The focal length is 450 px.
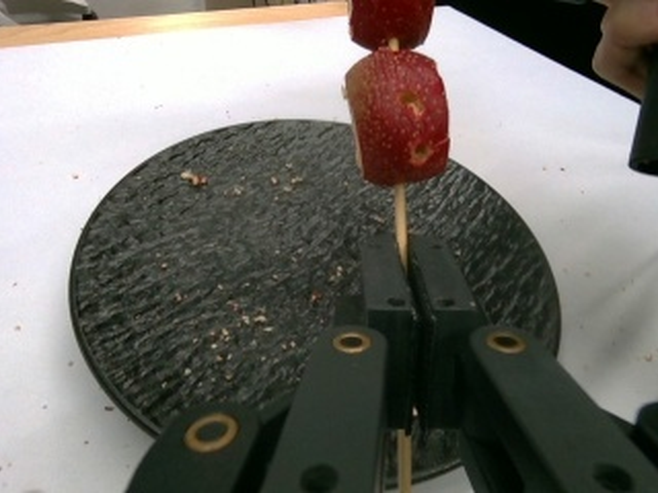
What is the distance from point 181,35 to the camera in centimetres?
39.4

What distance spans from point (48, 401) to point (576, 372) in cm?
21.3

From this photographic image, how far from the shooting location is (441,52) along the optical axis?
0.447m

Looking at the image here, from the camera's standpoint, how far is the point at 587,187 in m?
0.303

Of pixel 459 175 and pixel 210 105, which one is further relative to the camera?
pixel 210 105

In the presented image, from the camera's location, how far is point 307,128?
0.893 ft

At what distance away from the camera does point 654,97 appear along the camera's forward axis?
0.127 metres

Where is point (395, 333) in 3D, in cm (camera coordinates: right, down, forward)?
(1.2, 1.5, 7.8)

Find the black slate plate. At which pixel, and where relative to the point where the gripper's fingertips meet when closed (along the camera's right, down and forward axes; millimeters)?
[216,268], offset (-65, 2, 88)

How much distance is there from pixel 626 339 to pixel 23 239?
0.959ft

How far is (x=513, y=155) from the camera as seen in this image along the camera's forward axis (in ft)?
1.058

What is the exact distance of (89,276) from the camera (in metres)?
0.176

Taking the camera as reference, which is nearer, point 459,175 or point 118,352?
point 118,352

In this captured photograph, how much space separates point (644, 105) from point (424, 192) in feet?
0.428

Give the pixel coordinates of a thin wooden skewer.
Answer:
(401, 220)

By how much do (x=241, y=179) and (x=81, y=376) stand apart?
0.120m

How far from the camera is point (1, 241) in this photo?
8.33 inches

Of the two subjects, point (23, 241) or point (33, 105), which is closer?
point (23, 241)

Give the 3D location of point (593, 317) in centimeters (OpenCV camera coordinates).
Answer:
(13.5, 3.6, 21.9)
